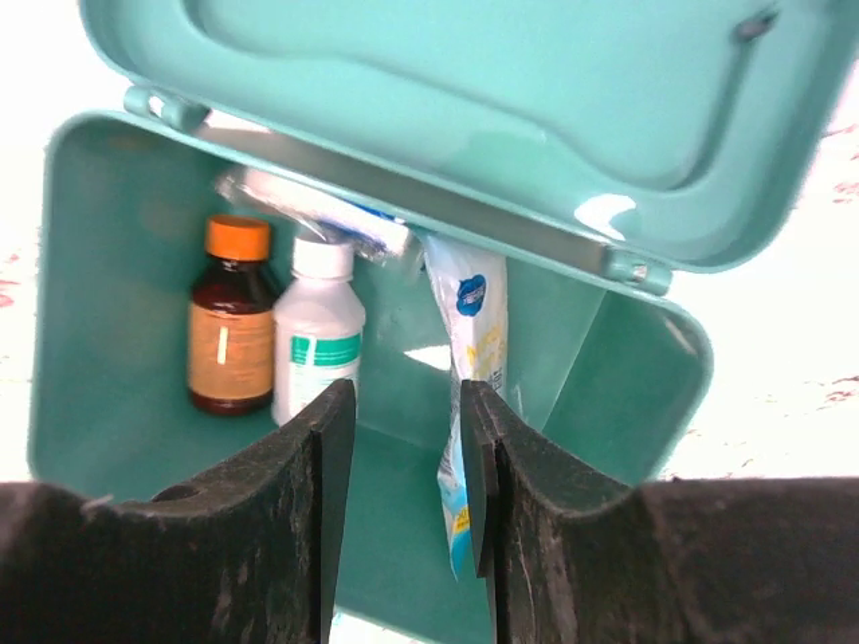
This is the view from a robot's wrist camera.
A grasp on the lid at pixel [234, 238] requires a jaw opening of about 1.1 inches.
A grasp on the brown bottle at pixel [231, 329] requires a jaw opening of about 1.6 inches.
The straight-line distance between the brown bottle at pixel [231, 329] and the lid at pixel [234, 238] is 1.8 inches.
